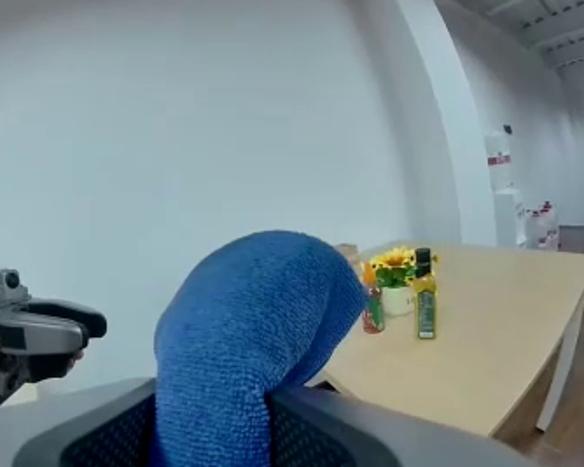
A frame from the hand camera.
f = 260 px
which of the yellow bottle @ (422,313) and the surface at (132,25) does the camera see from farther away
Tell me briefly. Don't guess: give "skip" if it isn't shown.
The surface at (132,25), by depth.
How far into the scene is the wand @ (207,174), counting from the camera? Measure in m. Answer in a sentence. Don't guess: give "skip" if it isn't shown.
skip
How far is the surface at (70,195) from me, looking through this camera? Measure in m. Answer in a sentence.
I'd say 0.788 m.
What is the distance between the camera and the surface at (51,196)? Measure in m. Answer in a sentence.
The surface at (51,196) sits about 0.748 m away.
